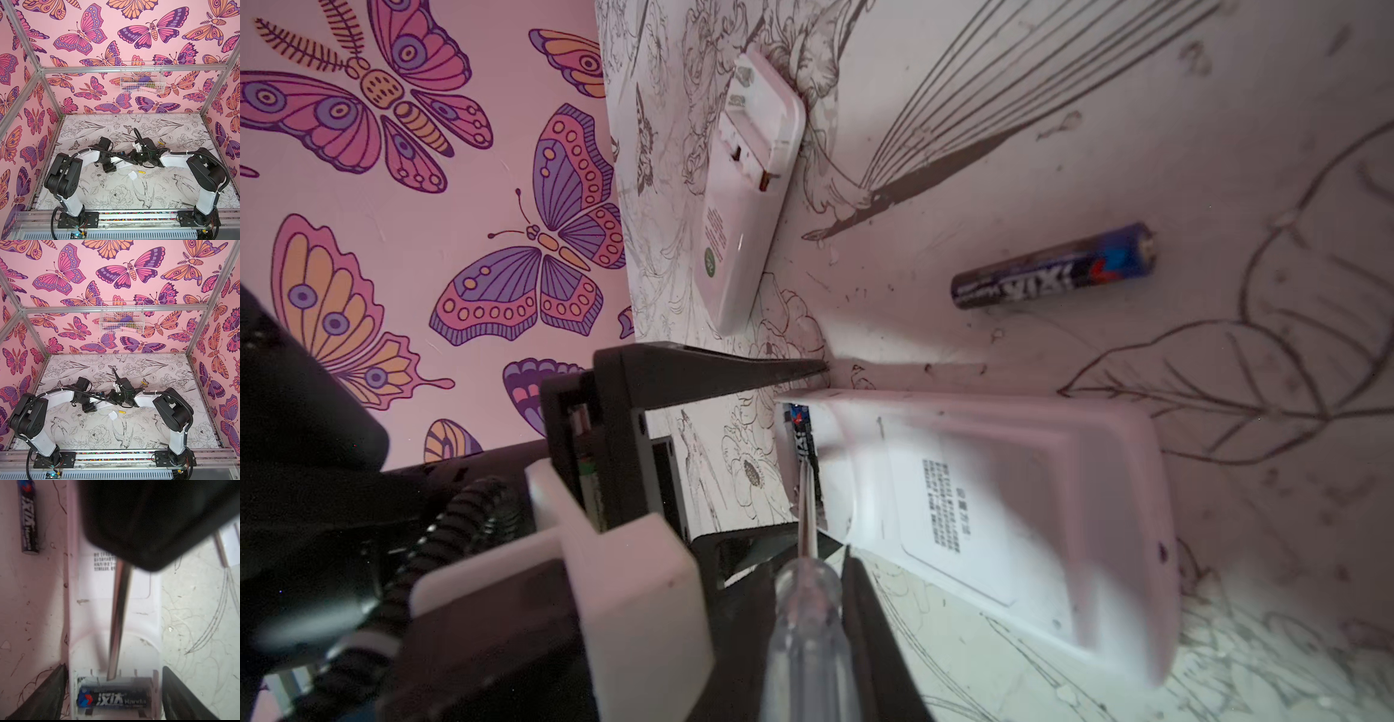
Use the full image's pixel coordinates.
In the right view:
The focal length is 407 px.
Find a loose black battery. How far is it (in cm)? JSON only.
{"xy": [1052, 265], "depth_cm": 9.0}
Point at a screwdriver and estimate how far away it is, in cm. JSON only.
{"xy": [805, 618], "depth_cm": 7.4}
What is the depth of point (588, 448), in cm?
13.7
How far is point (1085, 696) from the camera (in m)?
0.11
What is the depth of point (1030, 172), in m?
0.10
